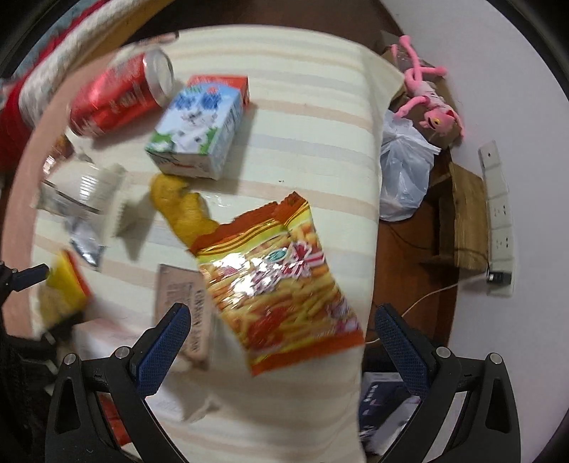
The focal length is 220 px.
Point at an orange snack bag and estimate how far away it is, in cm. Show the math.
Pixel: (277, 281)
Opposite edges: (219, 313), (328, 267)
Size in the image = √((328 − 219)² + (313 − 267)²) = 118 px
Actual size ≈ 7.5 cm
Distance from the camera = focal length × actual size / size in the image = 220 × 7.5 / 118 = 14.0 cm
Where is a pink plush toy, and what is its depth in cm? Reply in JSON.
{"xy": [426, 95], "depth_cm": 41.9}
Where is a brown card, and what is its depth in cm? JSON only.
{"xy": [200, 317], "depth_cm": 12.9}
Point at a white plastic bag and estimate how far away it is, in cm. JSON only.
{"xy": [402, 177], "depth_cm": 50.8}
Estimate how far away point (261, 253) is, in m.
0.135
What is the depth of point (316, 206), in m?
0.140
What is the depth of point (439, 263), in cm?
49.5
